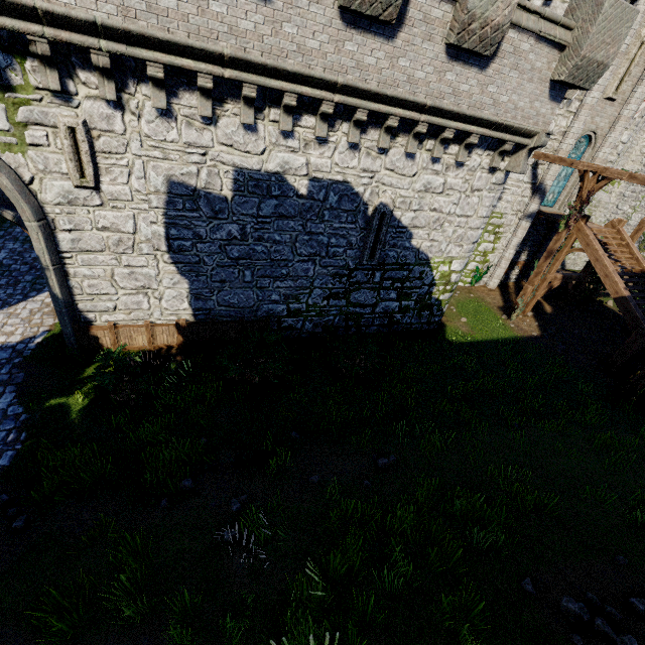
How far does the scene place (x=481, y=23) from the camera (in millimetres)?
7852

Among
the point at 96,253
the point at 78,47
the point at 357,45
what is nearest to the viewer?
the point at 78,47

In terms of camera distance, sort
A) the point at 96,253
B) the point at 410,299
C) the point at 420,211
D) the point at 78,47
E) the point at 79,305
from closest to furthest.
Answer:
the point at 78,47, the point at 96,253, the point at 79,305, the point at 420,211, the point at 410,299

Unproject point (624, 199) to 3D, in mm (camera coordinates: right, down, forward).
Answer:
(33284, -13614, 35562)

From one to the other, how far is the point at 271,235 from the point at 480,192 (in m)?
7.87

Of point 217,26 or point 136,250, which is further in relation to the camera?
point 136,250

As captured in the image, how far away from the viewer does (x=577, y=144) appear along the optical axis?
17.2 metres

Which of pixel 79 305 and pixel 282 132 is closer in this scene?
pixel 282 132

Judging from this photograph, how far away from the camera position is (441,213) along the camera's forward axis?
468 inches

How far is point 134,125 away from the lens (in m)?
7.61

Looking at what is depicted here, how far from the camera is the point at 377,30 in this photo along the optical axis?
7652 mm

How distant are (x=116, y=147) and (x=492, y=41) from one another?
384 inches

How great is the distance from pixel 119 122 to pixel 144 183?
137 centimetres

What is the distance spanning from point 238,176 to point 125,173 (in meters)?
2.77

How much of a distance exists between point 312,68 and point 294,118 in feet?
4.01

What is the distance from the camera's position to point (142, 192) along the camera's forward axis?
8.45 m

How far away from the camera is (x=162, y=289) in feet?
33.4

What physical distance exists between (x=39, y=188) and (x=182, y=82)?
427 centimetres

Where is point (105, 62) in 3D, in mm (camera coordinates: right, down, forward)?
(-4446, -5312, 6602)

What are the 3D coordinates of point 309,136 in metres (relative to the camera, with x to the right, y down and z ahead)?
(-0.35, -5.17, 8.97)

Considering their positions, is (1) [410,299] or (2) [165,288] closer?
(2) [165,288]

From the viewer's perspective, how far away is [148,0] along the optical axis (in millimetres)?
6227

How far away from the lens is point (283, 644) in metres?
4.78
